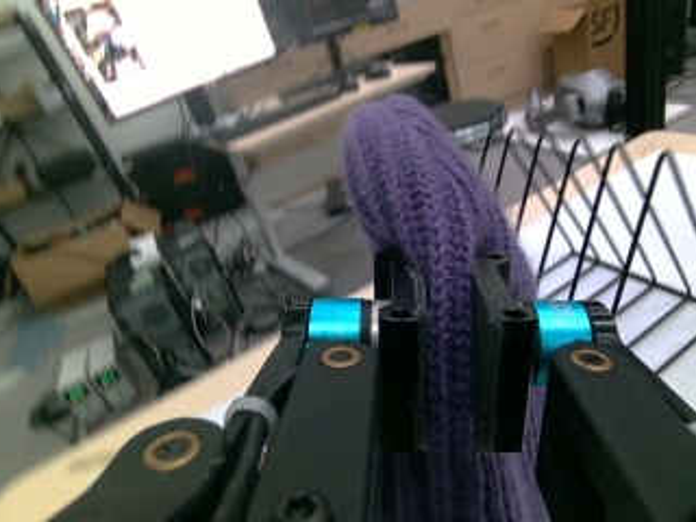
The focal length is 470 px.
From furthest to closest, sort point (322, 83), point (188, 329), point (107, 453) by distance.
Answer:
point (322, 83), point (188, 329), point (107, 453)

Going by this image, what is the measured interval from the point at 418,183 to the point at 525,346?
4.1 cm

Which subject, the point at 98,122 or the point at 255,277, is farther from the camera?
the point at 98,122

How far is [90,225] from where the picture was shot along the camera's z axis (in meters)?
2.48

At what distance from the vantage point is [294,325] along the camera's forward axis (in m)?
0.09

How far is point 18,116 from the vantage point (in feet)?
8.12

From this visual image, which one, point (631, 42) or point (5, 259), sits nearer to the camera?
point (631, 42)

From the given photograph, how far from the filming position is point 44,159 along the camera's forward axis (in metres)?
2.67

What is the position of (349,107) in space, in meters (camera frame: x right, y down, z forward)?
(0.006, -0.488, 1.500)

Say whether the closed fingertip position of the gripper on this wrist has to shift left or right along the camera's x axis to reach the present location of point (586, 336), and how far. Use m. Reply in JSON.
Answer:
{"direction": "right", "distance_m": 0.021}

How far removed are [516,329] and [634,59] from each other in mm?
1509

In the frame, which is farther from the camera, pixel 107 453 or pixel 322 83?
pixel 322 83

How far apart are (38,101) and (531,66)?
108.77 inches

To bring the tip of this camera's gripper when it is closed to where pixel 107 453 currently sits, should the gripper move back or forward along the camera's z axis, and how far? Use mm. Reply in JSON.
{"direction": "forward", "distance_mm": 367}

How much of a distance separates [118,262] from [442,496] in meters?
1.74

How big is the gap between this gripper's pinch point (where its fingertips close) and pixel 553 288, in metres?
0.39

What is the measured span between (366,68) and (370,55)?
777mm

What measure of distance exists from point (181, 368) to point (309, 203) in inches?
50.48

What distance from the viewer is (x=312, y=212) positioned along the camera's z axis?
2.49 meters

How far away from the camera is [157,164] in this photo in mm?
2610

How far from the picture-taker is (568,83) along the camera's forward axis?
227.5 centimetres

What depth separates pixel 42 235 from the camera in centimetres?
254.8

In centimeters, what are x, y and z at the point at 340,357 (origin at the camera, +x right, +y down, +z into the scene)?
(-0.1, 1.5, 7.4)

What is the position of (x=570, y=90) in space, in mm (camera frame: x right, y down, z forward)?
(1118, -858, 2260)

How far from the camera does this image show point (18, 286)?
105.18 inches

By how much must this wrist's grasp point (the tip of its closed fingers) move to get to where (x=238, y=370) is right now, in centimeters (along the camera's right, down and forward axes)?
(-13.7, 11.1, 40.4)

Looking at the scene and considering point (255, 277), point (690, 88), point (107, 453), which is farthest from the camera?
point (690, 88)
